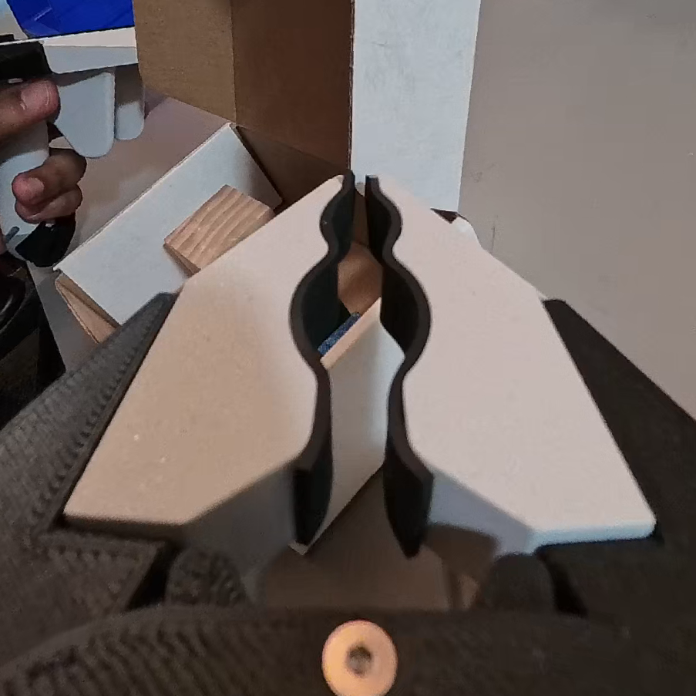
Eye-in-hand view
Work out how much farther point (x=149, y=206) lies from the camera than point (x=388, y=498) does. Report lengths in inches. About 7.3 in
How do point (x=429, y=94) and the pale wooden cube @ (x=220, y=226) compare, which is closer to the camera? Point (x=429, y=94)
Is it the case that point (x=319, y=169) is closer to the camera than point (x=463, y=65)? Reply YES or NO. NO
the depth at point (x=421, y=152)? Report lengths in inches. About 6.4 in
